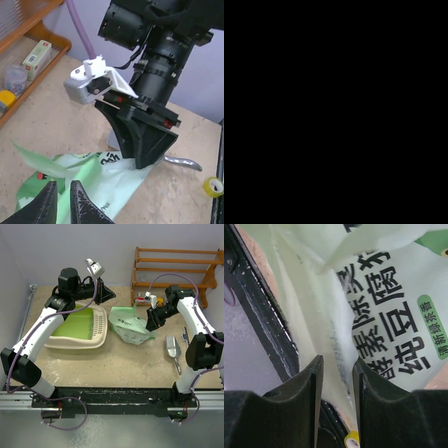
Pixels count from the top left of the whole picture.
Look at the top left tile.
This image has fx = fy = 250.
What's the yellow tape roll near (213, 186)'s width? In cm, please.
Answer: 5.1 centimetres
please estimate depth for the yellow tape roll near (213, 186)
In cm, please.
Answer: 60.3 centimetres
